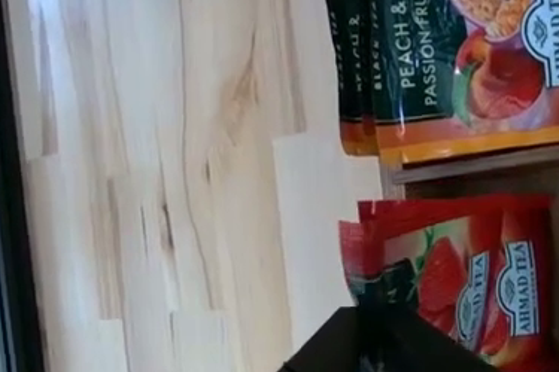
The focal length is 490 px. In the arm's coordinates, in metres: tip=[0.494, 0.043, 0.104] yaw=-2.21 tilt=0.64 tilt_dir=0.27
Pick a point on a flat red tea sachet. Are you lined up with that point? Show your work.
Flat red tea sachet: pixel (468, 293)
Going straight down, the gripper lands at: (483, 297)
Offset right in the picture ~ 0.009 m (measured parallel to the ground, though from here the point appears left of the landing spot)
Offset up in the picture ~ 0.006 m
Picture right, in the arm's axes = (cos(yaw), sin(yaw)) = (cos(-2.21), sin(-2.21)) = (-0.597, -0.803)
Picture up, in the arm's axes = (-sin(yaw), cos(yaw)) = (0.803, -0.597)
Move = offset right * picture right + offset up * picture up = 0.009 * (-0.597, -0.803) + 0.006 * (0.803, -0.597) = (-0.001, -0.011) m
Goal = tip + move = (0.494, 0.043) + (-0.001, -0.011) = (0.493, 0.032) m
Distance to move = sqrt((-0.001)**2 + (-0.011)**2) = 0.011 m
Lined up (within 0.02 m)? 0.011 < 0.02, so yes
